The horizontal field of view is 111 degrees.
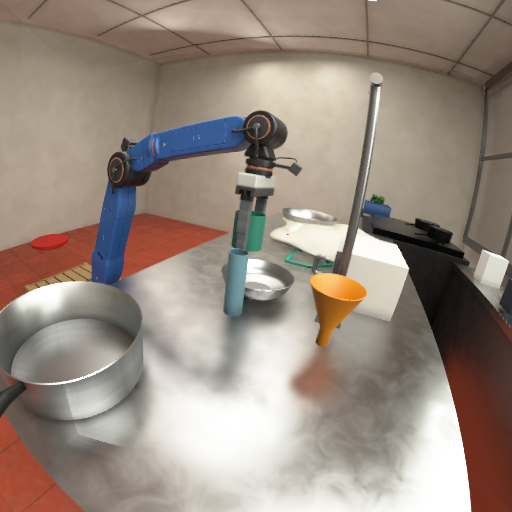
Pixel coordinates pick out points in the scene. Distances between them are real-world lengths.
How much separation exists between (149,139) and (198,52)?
4.262 metres

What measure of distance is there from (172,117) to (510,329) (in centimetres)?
520.4

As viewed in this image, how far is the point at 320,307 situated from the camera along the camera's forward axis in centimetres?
48.0

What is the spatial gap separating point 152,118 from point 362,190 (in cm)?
513.4

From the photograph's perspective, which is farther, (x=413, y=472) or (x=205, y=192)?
(x=205, y=192)

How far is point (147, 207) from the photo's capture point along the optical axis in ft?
16.320

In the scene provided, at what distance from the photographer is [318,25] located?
88.51 inches

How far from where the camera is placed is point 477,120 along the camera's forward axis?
2.412 metres

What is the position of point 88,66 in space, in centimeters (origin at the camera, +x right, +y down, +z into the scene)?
(-256.0, -289.6, 270.6)

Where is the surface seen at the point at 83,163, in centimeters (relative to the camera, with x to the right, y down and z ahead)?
(-271.8, -145.7, 335.8)

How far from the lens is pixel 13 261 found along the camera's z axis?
2204 mm

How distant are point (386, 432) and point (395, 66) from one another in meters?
4.161

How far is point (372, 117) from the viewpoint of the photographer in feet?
1.508

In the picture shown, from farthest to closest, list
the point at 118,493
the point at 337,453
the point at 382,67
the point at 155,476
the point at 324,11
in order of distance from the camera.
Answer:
the point at 382,67 > the point at 324,11 > the point at 337,453 > the point at 155,476 > the point at 118,493

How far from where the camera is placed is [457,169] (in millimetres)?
2764

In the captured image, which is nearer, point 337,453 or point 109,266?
point 337,453

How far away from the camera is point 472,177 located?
8.835ft

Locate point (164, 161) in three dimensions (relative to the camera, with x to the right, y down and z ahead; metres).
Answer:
(-0.264, -0.273, 0.696)

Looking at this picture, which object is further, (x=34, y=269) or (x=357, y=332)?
(x=34, y=269)

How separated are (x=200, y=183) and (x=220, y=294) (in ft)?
13.150

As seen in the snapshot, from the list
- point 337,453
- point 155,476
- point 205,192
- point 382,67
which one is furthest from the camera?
point 205,192

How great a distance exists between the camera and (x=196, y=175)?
4346 mm

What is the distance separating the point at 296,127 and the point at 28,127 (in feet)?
12.547
